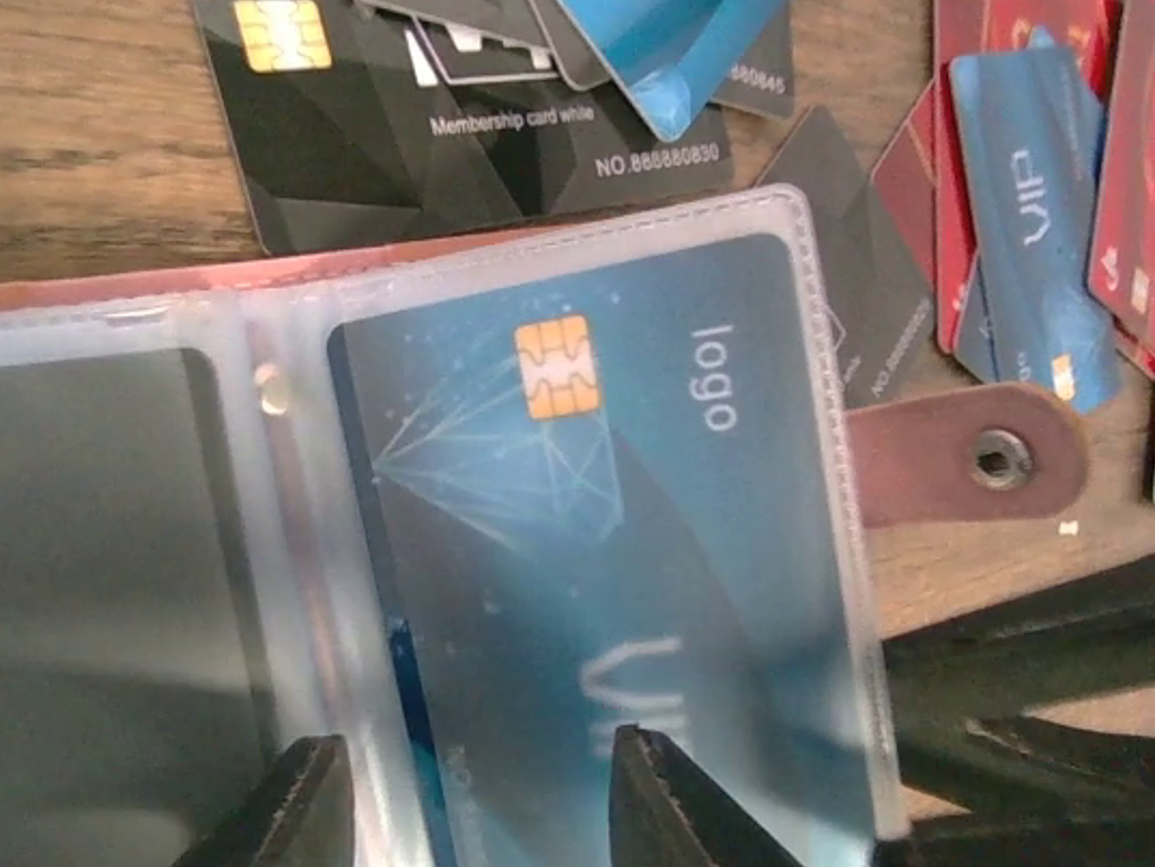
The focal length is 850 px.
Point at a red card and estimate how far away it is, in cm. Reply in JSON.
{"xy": [1125, 211], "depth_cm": 21.4}
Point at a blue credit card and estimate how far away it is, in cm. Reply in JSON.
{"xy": [601, 506], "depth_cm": 9.6}
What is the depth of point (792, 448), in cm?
9.1
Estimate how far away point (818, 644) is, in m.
0.094
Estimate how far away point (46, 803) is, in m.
0.087
